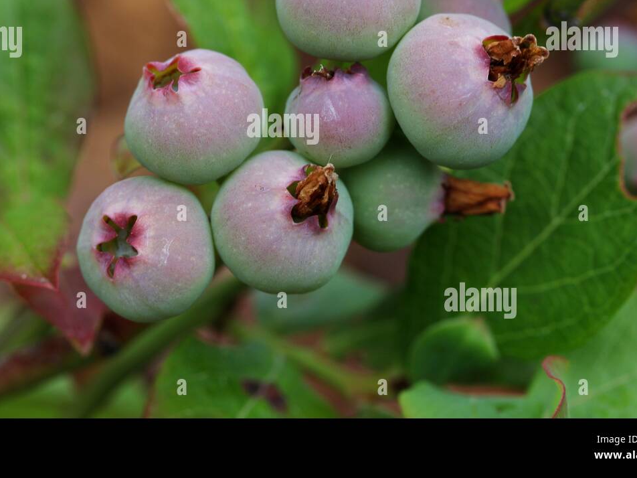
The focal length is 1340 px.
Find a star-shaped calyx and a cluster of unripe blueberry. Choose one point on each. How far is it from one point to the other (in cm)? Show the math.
Star-shaped calyx: at (118, 243), depth ≈ 10.8 cm
Cluster of unripe blueberry: at (352, 138), depth ≈ 10.8 cm
Difference in the image plane ≈ 2.1 cm
Depth difference = 10.8 - 10.8 = 0.0 cm
Distance = √(difference in the image plane² + depth difference²) = √(2.1² + 0.0²) = 2.1 cm
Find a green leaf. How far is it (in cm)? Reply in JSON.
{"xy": [550, 225], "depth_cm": 13.2}
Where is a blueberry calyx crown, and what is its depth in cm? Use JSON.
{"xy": [512, 60], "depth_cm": 10.4}
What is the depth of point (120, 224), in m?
0.107
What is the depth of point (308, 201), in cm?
10.3
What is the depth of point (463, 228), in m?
0.136
